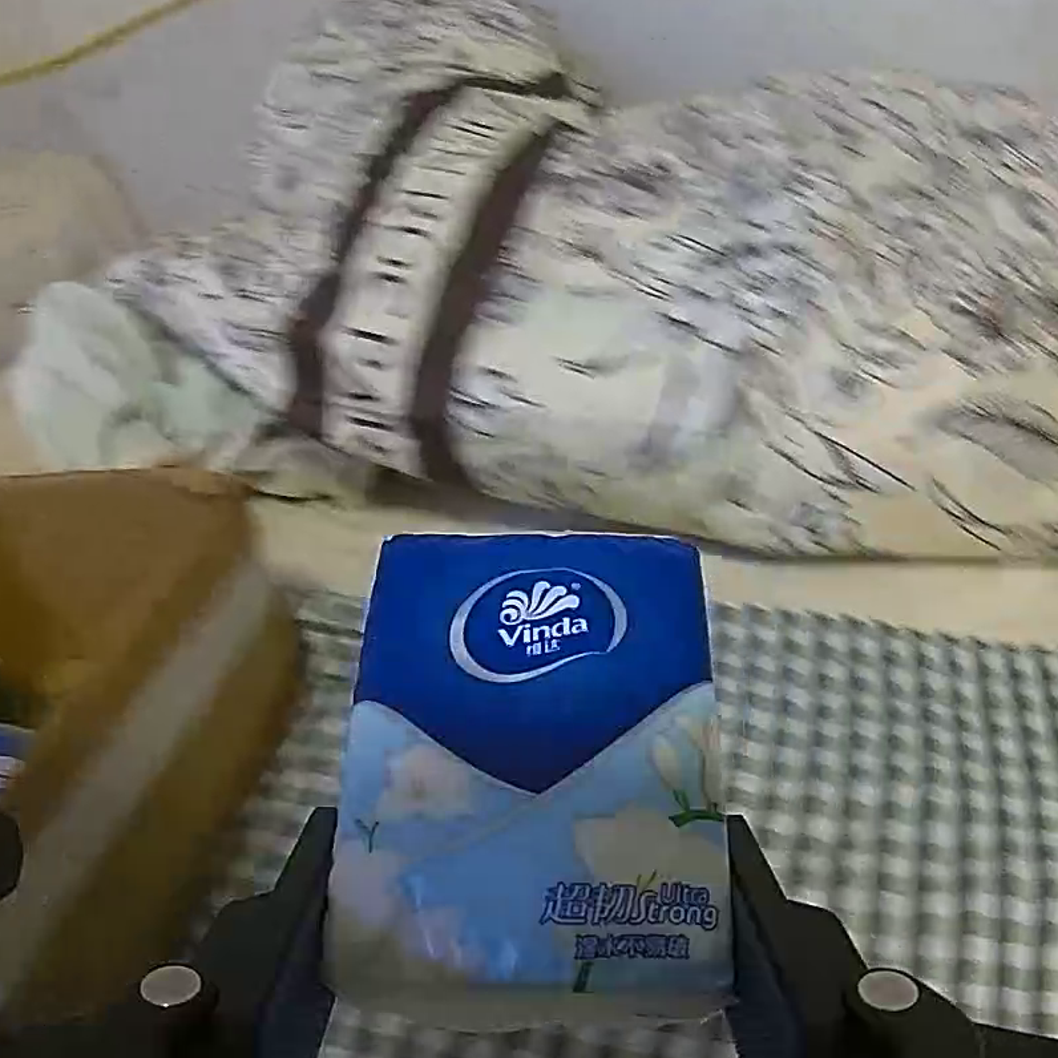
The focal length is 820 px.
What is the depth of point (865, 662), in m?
0.41
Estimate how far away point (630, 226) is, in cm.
46.1
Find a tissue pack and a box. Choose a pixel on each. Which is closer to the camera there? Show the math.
Tissue pack: pixel (533, 856), depth ≈ 9.8 cm
Box: pixel (157, 641), depth ≈ 32.0 cm
Compare the depths: 9.8 < 32.0
Closer: tissue pack
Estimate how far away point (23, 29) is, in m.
1.10
